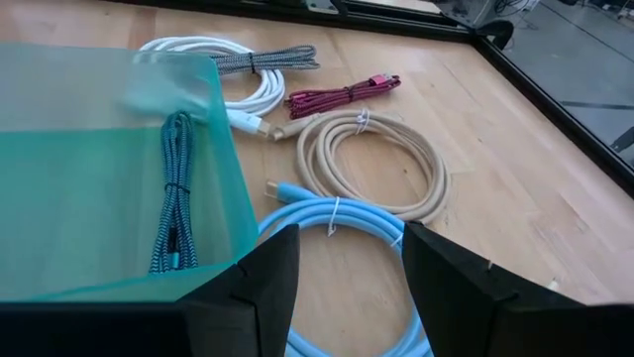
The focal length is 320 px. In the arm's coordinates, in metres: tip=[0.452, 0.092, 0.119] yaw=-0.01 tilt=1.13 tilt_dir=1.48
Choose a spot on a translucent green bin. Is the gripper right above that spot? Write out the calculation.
Translucent green bin: at (89, 98)
Going straight down, the gripper lands at: (300, 344)
Offset right in the picture ≈ -0.187 m
Offset up in the picture ≈ 0.164 m
Picture right, in the arm's axes = (cos(yaw), sin(yaw)) = (cos(-0.01), sin(-0.01)) = (1.000, -0.010)
Picture up, in the arm's axes = (-sin(yaw), cos(yaw)) = (0.010, 1.000)
Move = offset right × picture right + offset up × picture up = -0.187 × (1.000, -0.010) + 0.164 × (0.010, 1.000) = (-0.185, 0.166) m
Target = tip + move = (0.452, 0.092) + (-0.185, 0.166) = (0.267, 0.258) m
Length of the move = √((-0.185)² + 0.166²) = 0.249 m
Lined up (within 0.02 m)? 0.249 ≥ 0.02, so no
